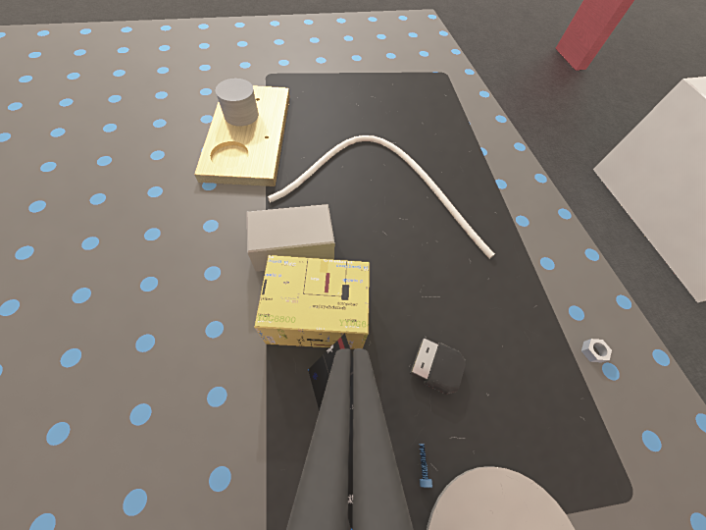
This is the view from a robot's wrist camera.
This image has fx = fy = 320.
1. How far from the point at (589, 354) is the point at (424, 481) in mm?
Around 161 millimeters.
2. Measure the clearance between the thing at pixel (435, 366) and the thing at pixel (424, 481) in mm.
Around 35 millimeters.
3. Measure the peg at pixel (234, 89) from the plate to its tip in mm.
Around 28 millimeters.
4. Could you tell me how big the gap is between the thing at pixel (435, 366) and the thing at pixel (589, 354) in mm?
Around 100 millimeters.
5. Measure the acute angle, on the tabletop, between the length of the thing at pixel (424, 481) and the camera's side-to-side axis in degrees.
Around 89°.
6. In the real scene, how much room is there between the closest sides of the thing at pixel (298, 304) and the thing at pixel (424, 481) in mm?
Around 72 millimeters.
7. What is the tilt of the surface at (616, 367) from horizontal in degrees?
Around 0°.
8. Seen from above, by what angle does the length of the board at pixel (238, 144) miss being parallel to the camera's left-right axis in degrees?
Around 90°.
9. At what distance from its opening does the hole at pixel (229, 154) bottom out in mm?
Around 5 millimeters.
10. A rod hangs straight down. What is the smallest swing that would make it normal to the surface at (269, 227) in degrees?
Around 0°.
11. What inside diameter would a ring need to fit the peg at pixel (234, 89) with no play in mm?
Around 37 millimeters.
